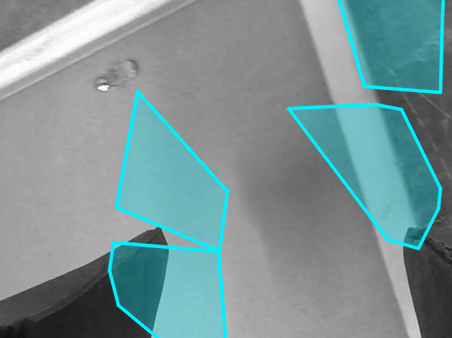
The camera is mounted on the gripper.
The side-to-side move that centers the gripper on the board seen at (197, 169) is 1.6 inches to the left.
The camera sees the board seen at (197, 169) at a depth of 8.0 inches.
